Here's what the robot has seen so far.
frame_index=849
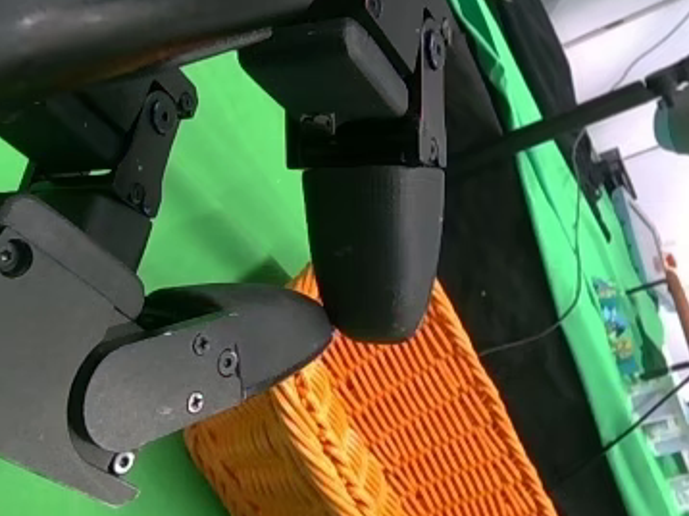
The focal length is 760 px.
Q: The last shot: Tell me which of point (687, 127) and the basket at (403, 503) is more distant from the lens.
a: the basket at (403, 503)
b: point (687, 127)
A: b: point (687, 127)
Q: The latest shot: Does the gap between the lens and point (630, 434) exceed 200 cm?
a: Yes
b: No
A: b: No
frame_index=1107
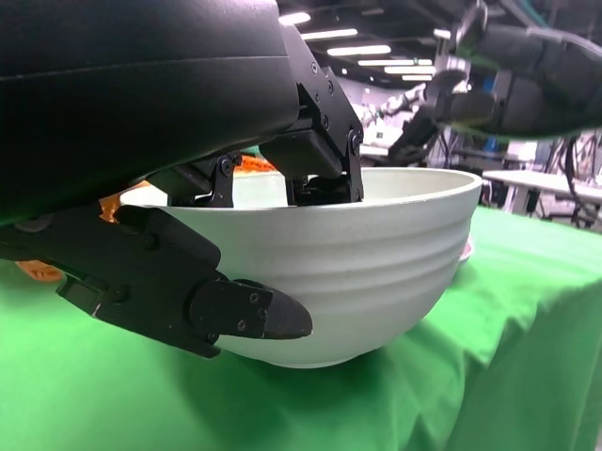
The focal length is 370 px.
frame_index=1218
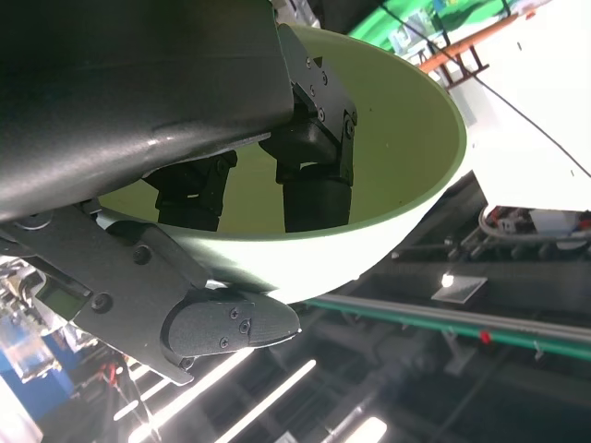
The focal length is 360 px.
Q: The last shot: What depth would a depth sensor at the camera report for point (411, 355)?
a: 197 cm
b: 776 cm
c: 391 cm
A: c: 391 cm
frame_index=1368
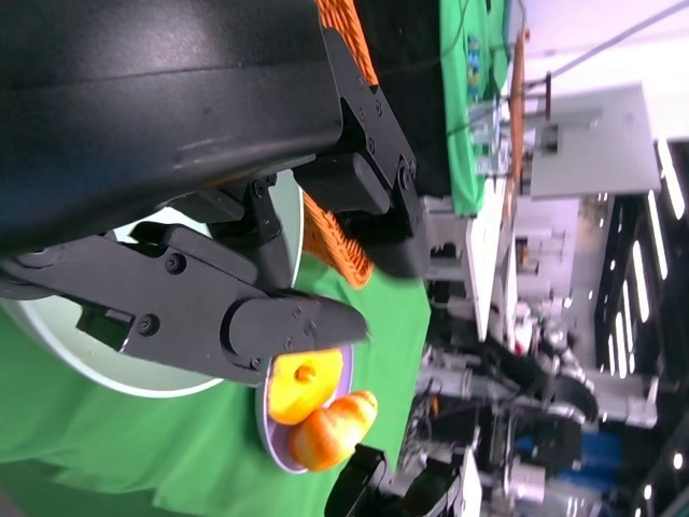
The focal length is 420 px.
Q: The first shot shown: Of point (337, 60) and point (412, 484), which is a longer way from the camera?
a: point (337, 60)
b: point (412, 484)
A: b: point (412, 484)
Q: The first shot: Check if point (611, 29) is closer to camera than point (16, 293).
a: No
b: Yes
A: a: No
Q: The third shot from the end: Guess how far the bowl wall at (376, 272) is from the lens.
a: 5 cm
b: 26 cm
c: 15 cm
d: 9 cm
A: c: 15 cm
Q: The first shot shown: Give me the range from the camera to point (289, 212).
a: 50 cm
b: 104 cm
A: a: 50 cm
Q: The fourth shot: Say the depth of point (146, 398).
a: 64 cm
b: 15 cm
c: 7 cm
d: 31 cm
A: d: 31 cm
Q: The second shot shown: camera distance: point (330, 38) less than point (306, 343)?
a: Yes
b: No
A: b: No
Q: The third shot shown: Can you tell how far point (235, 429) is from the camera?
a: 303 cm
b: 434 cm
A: b: 434 cm
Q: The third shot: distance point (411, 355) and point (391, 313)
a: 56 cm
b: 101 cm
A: a: 56 cm
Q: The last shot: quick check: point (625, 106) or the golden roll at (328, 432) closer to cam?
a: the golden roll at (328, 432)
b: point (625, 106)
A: a: the golden roll at (328, 432)
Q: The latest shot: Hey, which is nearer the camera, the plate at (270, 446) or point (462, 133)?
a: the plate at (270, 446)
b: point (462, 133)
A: a: the plate at (270, 446)
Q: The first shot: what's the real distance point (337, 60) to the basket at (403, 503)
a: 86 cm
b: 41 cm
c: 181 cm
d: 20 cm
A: b: 41 cm
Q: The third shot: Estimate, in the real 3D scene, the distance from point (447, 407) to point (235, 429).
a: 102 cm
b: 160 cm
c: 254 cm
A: c: 254 cm
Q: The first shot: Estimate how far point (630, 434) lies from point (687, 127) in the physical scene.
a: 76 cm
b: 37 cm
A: a: 76 cm
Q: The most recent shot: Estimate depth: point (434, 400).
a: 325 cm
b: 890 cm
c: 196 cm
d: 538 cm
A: a: 325 cm
